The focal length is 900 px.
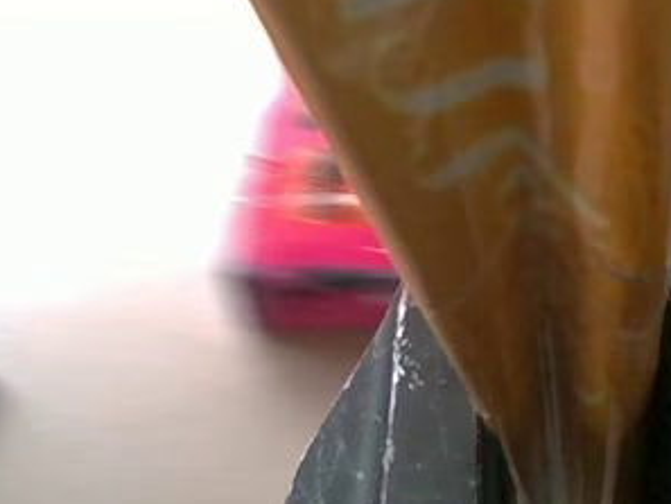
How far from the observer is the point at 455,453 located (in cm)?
6.1

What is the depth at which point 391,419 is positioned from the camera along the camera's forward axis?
0.212 ft

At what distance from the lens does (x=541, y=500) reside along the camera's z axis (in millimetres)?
69

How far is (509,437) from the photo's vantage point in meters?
0.066

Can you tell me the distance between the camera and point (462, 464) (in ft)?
0.198

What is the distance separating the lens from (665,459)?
6.3cm

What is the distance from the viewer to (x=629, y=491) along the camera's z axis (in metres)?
0.067

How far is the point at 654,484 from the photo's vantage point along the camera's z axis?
0.066 meters

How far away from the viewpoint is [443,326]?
2.45 inches
